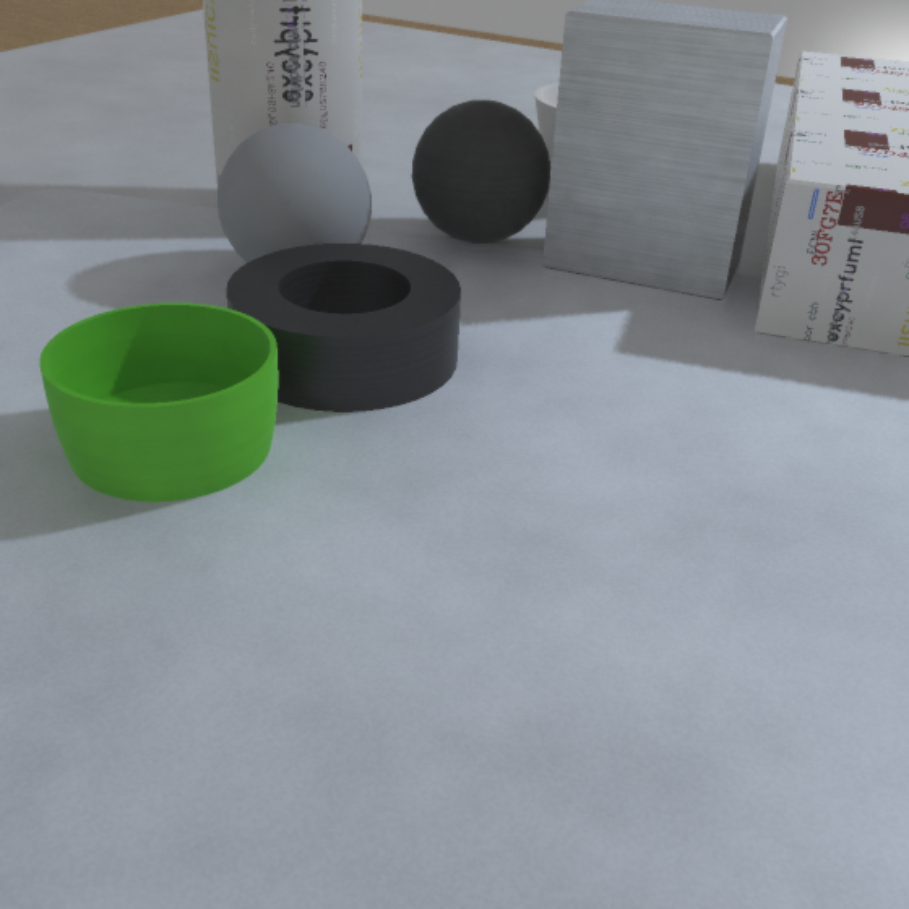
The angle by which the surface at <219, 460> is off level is 82°.
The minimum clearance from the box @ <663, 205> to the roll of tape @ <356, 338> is 2.1 inches.
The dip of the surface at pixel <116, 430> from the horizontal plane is 88°.
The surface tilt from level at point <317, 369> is 90°.
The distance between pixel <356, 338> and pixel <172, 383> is 1.7 inches.
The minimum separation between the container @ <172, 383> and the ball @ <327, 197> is 2.1 inches.
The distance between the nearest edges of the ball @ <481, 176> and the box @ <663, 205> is 0.2 inches.
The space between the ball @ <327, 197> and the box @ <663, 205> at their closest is 2.0 inches.
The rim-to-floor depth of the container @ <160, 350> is 0.7 inches.
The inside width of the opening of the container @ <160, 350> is 1.7 inches.
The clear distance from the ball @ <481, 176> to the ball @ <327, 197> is 0.8 inches.
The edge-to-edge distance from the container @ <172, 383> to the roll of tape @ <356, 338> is 0.2 inches.
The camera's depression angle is 32°.
